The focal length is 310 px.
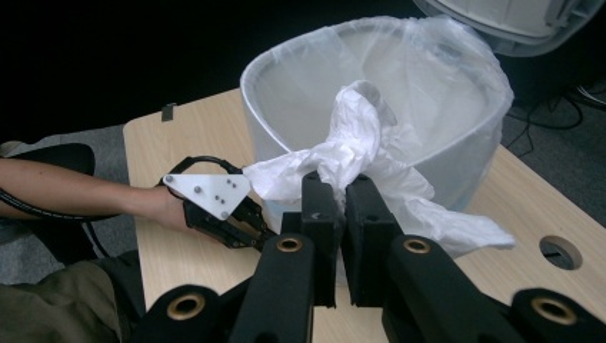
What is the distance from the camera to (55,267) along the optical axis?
1156 mm

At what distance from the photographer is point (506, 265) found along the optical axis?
1.312 ft

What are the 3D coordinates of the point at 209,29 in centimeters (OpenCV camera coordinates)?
(-35.2, -53.7, 117.0)

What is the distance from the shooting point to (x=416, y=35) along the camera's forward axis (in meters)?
0.311

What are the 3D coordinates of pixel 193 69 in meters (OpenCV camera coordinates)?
(-0.444, -0.416, 1.262)

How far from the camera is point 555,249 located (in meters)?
0.431

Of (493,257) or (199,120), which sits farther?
(199,120)

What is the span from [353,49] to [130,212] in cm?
32.7

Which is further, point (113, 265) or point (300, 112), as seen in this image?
point (113, 265)

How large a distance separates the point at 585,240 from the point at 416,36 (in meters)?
0.369

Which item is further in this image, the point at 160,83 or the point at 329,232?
the point at 160,83

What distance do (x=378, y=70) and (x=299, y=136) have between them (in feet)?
0.384

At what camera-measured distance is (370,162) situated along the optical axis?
0.368 ft

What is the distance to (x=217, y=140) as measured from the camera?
0.563 meters

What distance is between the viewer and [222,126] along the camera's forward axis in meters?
0.585

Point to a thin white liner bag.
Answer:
(459, 65)

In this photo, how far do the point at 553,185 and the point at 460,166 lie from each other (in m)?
1.444

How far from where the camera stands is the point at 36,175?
393 millimetres
